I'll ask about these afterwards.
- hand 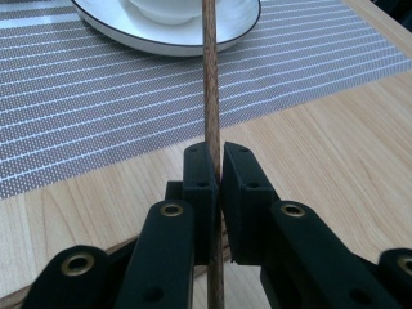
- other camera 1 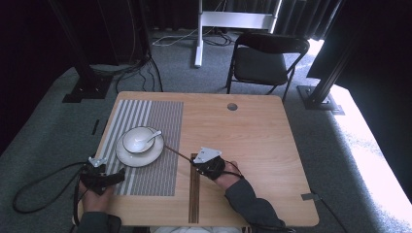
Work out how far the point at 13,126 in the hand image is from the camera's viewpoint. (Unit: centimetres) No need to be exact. 17cm or so.
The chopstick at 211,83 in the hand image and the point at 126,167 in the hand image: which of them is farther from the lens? My answer is the point at 126,167 in the hand image.
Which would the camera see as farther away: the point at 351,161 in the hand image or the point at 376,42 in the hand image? That would be the point at 376,42 in the hand image.
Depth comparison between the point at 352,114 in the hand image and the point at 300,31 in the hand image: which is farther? The point at 300,31 in the hand image is the farther one.
